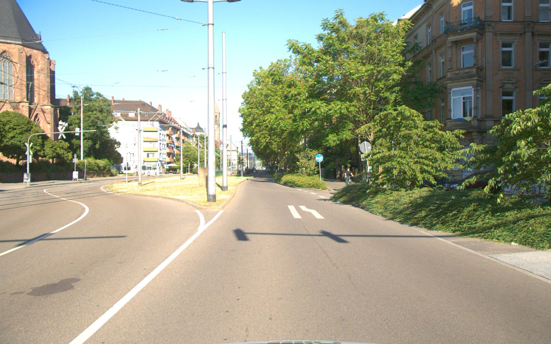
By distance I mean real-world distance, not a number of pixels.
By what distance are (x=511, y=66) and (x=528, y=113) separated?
101 ft

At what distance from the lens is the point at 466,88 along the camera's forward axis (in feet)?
123

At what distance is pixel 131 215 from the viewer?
1595 cm

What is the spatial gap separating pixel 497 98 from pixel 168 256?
1370 inches

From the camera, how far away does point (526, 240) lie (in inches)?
380

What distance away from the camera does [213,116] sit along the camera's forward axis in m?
20.1

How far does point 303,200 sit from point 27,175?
3791 centimetres

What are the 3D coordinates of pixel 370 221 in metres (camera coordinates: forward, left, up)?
(14.26, -2.77, -1.54)

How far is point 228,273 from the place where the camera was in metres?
6.95

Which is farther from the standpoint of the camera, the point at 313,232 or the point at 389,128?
the point at 389,128

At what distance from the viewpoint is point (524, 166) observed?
10.7 m

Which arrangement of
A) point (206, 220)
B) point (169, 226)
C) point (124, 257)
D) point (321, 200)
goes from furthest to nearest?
point (321, 200)
point (206, 220)
point (169, 226)
point (124, 257)

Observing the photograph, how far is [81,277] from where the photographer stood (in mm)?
6817

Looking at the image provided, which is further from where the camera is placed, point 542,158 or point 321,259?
point 542,158

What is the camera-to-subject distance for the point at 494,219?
10.8 m

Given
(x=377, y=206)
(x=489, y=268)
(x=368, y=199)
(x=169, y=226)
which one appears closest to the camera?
(x=489, y=268)

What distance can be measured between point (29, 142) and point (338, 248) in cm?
5613

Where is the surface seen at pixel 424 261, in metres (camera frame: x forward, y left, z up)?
(8.19, -2.55, -1.56)

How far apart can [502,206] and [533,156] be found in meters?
1.85

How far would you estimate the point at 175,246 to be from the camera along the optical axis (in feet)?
30.5

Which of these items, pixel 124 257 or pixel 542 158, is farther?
pixel 542 158

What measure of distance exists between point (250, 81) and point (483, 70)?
45431mm

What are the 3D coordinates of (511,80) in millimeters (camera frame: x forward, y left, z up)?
(36516, -18255, 6638)
